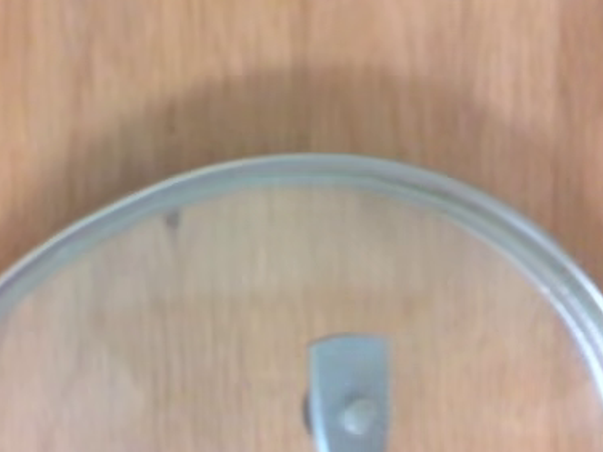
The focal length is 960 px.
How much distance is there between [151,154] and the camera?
0.593 feet

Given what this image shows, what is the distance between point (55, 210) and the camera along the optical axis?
0.177m

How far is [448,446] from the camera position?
20.1cm

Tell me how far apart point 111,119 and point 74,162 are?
0.42 inches

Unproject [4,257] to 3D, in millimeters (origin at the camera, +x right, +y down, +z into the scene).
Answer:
(-55, 6, 175)

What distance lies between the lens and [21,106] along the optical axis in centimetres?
17.3

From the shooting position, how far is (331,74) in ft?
0.621

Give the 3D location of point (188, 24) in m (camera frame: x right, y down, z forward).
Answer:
(-0.021, -0.038, 0.181)

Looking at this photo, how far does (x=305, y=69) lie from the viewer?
188 mm

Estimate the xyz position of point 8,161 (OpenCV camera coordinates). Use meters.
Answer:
(-0.053, -0.012, 0.173)

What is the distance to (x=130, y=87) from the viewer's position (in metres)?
0.179

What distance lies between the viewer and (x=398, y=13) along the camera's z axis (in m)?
0.192

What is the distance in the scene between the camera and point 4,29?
0.171 metres
